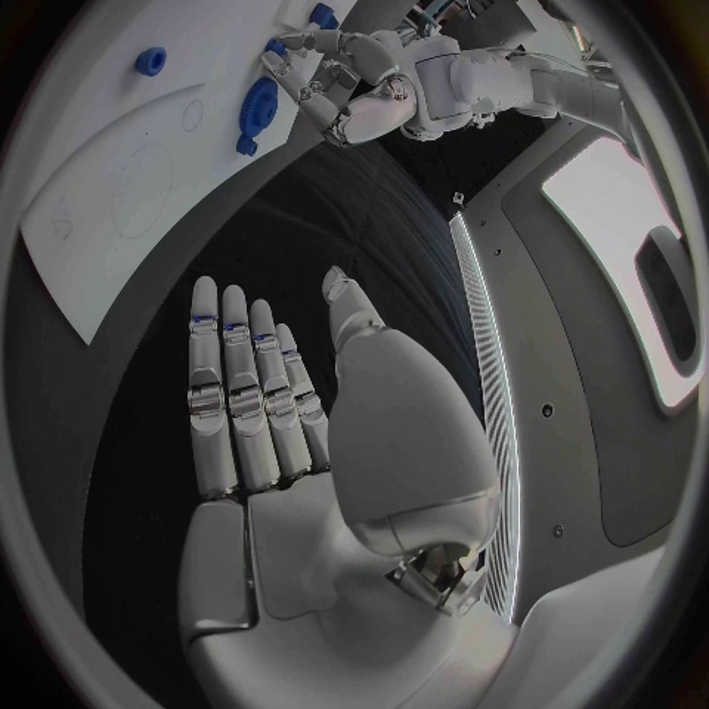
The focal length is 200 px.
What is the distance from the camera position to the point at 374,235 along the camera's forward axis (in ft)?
3.482

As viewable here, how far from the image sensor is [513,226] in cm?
160.0

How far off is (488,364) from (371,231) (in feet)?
4.775

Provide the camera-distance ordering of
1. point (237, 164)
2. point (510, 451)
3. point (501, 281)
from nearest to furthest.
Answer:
point (237, 164) → point (510, 451) → point (501, 281)

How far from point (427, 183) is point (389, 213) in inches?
66.09

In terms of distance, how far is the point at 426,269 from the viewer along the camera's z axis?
4.730 ft

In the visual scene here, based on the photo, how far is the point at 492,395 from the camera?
146.6 cm

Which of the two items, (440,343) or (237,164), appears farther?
(440,343)

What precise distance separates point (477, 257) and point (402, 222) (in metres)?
1.331

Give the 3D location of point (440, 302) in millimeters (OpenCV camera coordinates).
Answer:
(734, -329, 1462)

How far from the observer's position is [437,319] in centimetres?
132.5

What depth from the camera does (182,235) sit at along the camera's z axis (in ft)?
0.560

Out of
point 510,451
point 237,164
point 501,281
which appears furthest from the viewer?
point 501,281

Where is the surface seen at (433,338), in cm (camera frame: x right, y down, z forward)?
(54.4, -7.4, 120.4)

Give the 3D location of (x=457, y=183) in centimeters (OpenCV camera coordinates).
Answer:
(155.5, -195.3, 219.5)

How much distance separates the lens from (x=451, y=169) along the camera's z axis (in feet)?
6.747

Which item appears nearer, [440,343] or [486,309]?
[440,343]

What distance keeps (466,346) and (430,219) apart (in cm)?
131.4

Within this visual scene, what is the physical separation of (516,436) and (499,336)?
0.770 meters

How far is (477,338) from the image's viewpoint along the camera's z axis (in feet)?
5.859

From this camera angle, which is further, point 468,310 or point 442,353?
point 468,310

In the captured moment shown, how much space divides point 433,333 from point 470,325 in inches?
38.40

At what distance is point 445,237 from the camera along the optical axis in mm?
2264
